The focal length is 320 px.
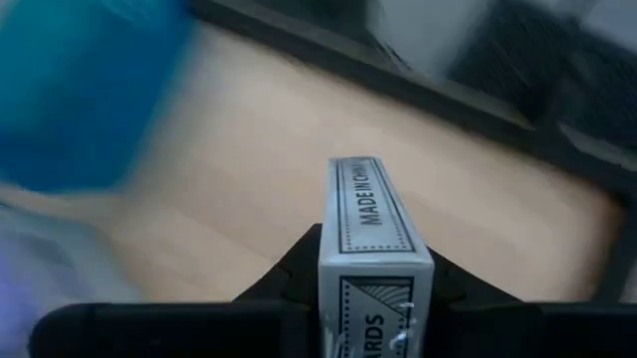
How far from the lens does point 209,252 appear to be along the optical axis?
0.861ft

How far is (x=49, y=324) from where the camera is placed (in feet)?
0.11

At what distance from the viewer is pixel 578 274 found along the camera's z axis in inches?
8.95

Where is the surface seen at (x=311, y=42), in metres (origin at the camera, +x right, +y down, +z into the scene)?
(-0.007, -0.110, 0.254)

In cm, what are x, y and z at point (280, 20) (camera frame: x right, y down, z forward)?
(-3.3, -13.1, 26.2)

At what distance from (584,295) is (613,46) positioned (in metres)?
0.18

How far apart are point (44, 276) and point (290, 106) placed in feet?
0.68

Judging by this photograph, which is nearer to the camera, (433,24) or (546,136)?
(546,136)

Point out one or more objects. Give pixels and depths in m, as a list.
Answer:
- small white card box [370,234]: 0.061 m

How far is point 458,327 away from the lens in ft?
0.17

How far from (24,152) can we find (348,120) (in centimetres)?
22.7

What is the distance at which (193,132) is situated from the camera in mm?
277

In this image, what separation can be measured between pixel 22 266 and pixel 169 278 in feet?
0.31

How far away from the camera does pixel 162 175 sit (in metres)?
0.28

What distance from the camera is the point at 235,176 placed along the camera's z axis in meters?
0.27

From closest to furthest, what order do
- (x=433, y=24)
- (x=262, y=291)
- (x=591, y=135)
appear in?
(x=262, y=291)
(x=591, y=135)
(x=433, y=24)

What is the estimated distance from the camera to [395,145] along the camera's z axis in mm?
255

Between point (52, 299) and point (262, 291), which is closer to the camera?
point (262, 291)
